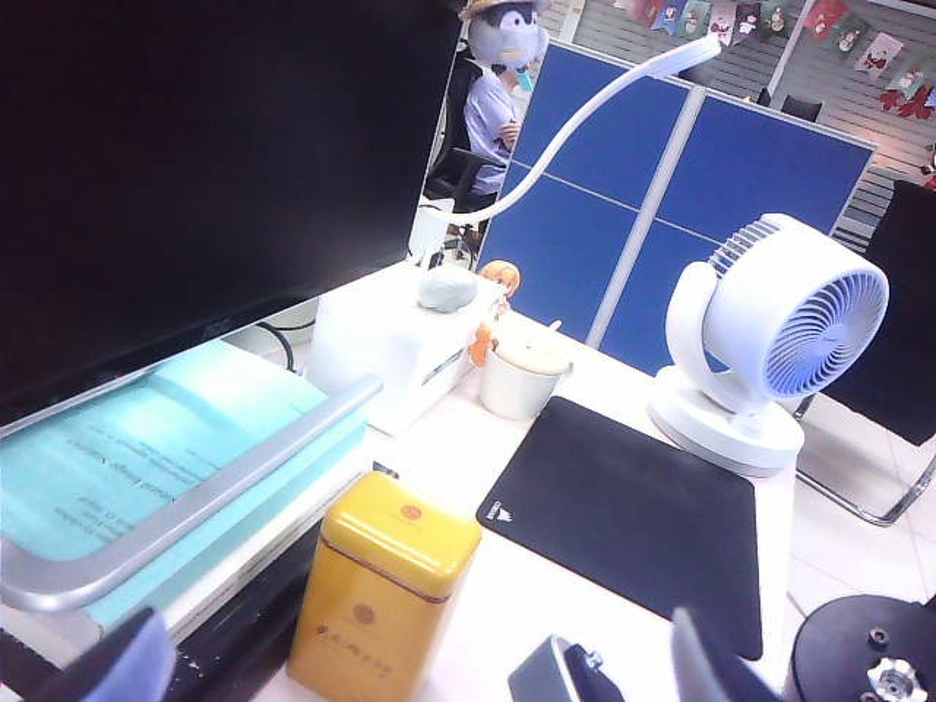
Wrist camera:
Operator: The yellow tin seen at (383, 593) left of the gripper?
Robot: yep
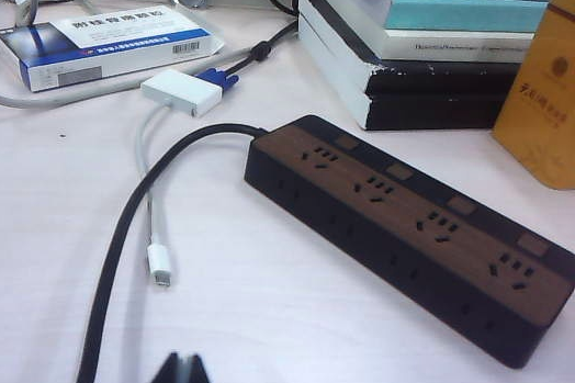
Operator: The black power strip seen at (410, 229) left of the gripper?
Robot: nope
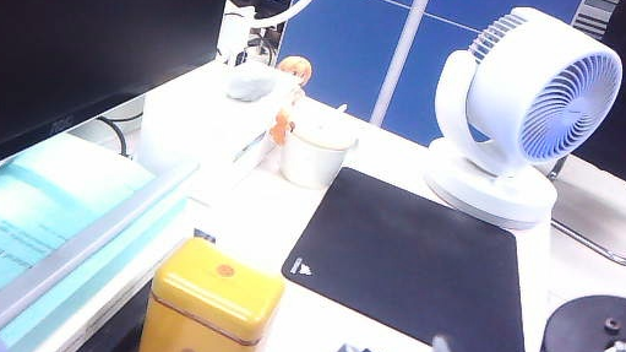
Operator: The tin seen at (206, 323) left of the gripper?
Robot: yep
